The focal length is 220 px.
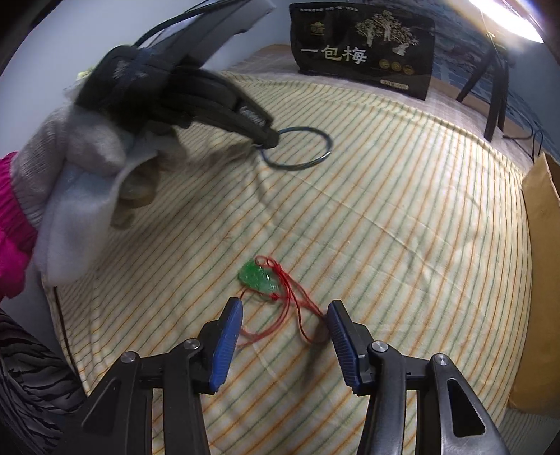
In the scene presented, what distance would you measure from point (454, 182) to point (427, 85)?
0.21m

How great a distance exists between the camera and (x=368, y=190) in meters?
0.16

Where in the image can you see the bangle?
[315,162]

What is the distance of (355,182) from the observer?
171 millimetres

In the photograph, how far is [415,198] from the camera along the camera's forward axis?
0.15 metres

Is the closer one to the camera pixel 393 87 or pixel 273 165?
pixel 273 165

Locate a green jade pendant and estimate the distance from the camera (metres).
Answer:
[258, 276], 0.141 metres

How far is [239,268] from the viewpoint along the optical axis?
0.480 ft

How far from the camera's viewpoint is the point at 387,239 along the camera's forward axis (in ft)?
0.46

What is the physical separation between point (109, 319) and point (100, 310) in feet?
0.06

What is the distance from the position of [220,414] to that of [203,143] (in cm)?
25.4

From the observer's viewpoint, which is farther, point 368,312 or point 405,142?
point 405,142

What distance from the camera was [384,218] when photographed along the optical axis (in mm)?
148

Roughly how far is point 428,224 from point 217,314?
0.16m

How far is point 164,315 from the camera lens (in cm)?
13.4

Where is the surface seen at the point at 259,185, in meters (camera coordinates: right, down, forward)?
(-0.017, -0.036, 0.183)

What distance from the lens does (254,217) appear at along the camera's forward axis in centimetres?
16.6

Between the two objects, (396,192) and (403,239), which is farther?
(396,192)

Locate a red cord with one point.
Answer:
(298, 308)

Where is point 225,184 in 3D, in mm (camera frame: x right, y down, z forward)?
(-48, -39, 190)
